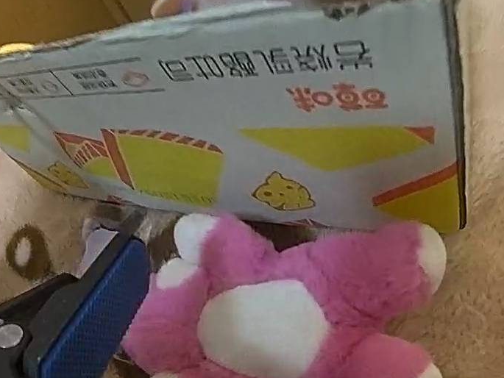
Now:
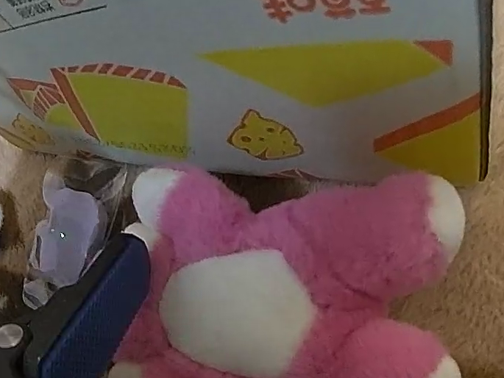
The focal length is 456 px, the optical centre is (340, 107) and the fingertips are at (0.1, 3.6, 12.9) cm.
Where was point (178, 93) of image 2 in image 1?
[215, 156]
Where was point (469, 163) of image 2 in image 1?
[449, 216]
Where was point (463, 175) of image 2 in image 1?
[445, 225]
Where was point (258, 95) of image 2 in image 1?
[282, 161]
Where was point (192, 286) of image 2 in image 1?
[227, 308]
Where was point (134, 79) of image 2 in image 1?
[178, 143]
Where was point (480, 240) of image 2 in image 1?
[461, 277]
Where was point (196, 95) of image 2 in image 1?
[231, 159]
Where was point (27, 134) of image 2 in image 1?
[60, 178]
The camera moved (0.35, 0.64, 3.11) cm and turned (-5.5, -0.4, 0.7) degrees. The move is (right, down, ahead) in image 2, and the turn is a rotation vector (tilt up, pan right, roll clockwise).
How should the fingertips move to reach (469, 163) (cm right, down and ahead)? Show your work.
Match in image 1: (449, 216)
Lens distortion: too large to triangulate
Depth by eye ≈ 12.6 cm
Right of the camera = (x − centre x) × depth ÷ focal length = (469 − 340) × 12.6 ÷ 456 = 3.6 cm
Down from the camera = (y − centre y) × depth ÷ focal length = (163 − 107) × 12.6 ÷ 456 = 1.5 cm
Offset = (right, down, depth) − fingertips = (3.6, 1.5, 12.6) − (0.1, 3.6, 12.9) = (3.5, -2.1, -0.3) cm
Would the fingertips close on that exact spot? no
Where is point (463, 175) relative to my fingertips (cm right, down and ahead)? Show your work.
Match in image 1: (445, 225)
Lens distortion: too large to triangulate
Depth by eye ≈ 13.4 cm
Right of the camera = (x − centre x) × depth ÷ focal length = (463 − 340) × 13.4 ÷ 456 = 3.6 cm
Down from the camera = (y − centre y) × depth ÷ focal length = (175 − 107) × 13.4 ÷ 456 = 2.0 cm
Offset = (right, down, depth) − fingertips = (3.6, 2.0, 13.4) − (0.1, 3.6, 12.9) = (3.5, -1.6, 0.5) cm
Would the fingertips close on that exact spot? maybe
